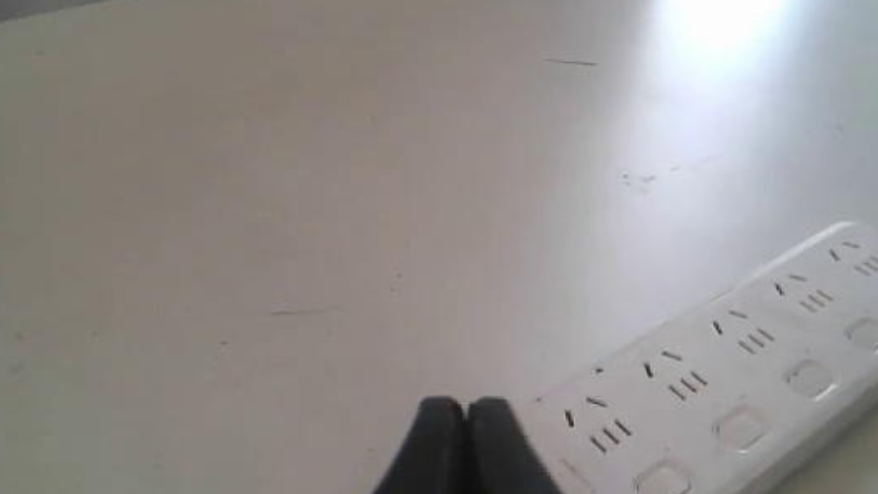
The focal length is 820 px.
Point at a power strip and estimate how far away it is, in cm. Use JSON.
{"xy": [695, 418], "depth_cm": 29.9}
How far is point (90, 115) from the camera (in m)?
0.506
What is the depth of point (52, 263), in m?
0.396
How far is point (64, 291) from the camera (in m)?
0.380
